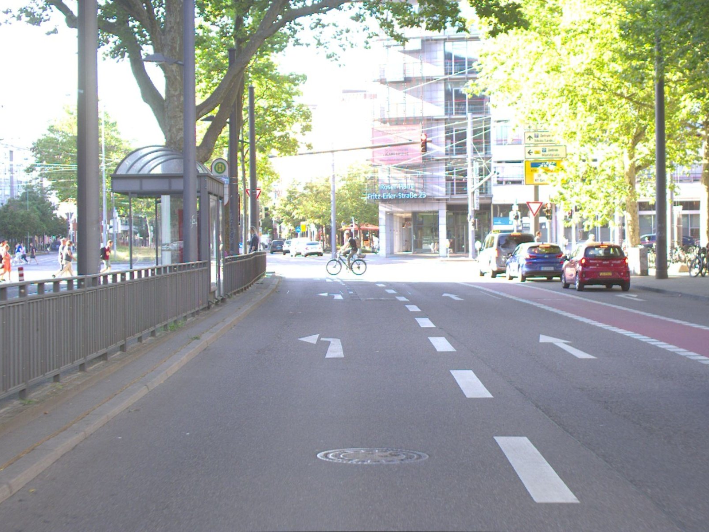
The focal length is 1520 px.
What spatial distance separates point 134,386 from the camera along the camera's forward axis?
1497 centimetres

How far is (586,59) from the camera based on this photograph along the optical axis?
59.1m

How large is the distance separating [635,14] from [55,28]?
25792 mm

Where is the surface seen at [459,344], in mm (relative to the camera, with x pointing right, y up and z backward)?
(1542, -1135, -22188)

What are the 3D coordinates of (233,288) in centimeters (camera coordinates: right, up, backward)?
(-254, -47, -3183)

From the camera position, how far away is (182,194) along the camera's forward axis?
3179 cm

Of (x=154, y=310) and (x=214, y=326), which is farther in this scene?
(x=214, y=326)

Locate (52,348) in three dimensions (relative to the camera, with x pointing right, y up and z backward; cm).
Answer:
(-258, -70, -1301)

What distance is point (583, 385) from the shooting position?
1623 cm

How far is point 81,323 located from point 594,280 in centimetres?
3309

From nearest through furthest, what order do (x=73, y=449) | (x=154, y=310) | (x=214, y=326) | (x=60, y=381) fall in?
(x=73, y=449), (x=60, y=381), (x=154, y=310), (x=214, y=326)

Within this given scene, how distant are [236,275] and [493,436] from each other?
847 inches

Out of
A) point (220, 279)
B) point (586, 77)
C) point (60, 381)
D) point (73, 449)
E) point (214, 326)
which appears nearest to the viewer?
point (73, 449)

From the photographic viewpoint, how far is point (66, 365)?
539 inches

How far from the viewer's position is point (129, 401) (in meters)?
13.7

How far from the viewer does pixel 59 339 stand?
13.3m

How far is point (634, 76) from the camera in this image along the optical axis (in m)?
53.1

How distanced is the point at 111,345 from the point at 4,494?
7.57 meters

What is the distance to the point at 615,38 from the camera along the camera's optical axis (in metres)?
54.8

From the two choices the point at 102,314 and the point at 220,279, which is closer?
the point at 102,314

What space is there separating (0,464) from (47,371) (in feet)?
10.4

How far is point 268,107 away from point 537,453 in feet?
156

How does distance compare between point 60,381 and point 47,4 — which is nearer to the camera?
point 60,381
